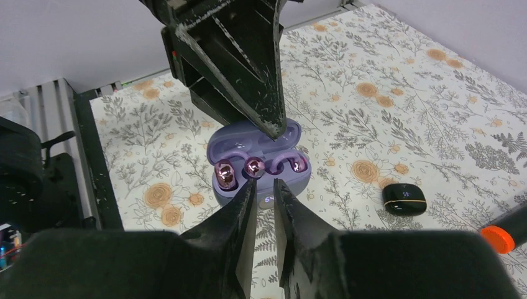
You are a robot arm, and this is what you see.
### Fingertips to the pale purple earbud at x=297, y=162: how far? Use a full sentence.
The distance from the fingertips to the pale purple earbud at x=297, y=162 is 32 millimetres.

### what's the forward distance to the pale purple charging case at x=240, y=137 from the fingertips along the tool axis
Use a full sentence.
Along the gripper's pointing direction, the pale purple charging case at x=240, y=137 lies ahead of the fingertips by 31 millimetres.

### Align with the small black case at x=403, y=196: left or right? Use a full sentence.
With respect to the fingers, the small black case at x=403, y=196 is located on the right.

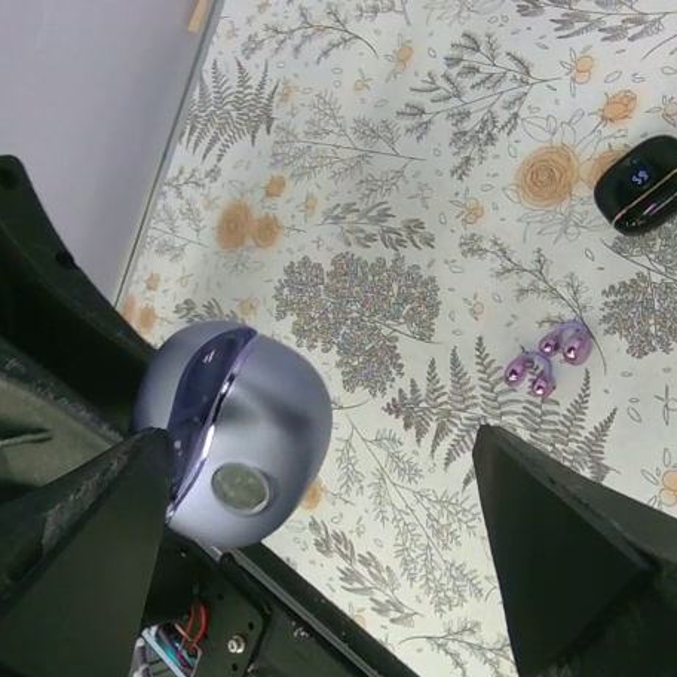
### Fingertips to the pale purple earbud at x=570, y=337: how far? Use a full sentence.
The distance from the fingertips to the pale purple earbud at x=570, y=337 is 274 millimetres.

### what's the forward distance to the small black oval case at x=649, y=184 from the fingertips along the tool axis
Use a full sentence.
Along the gripper's pointing direction, the small black oval case lies ahead of the fingertips by 216 millimetres.

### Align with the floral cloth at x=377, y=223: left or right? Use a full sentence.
With respect to the fingers, the floral cloth is located on the right.

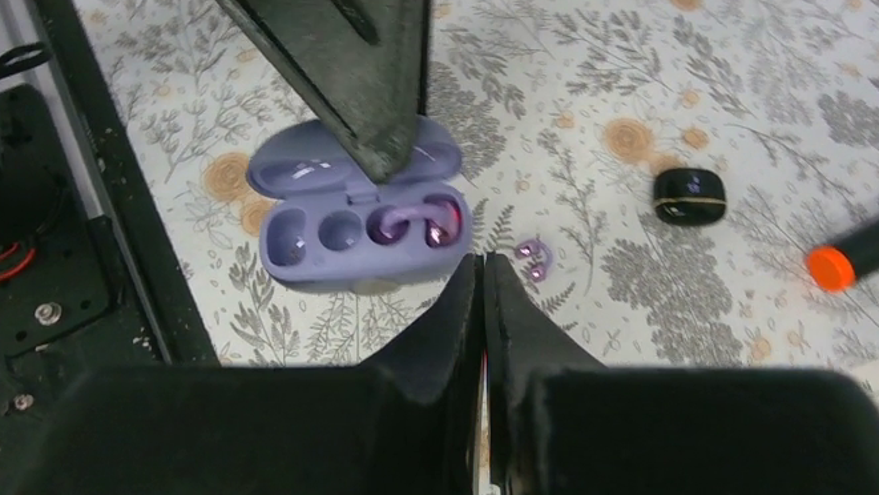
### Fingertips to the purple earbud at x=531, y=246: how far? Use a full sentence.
The distance from the fingertips to the purple earbud at x=531, y=246 is 258 millimetres.

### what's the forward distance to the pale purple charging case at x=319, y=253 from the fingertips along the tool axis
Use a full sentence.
Along the gripper's pointing direction, the pale purple charging case lies ahead of the fingertips by 14 millimetres.

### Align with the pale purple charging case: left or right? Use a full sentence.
With respect to the fingers, the pale purple charging case is located on the left.

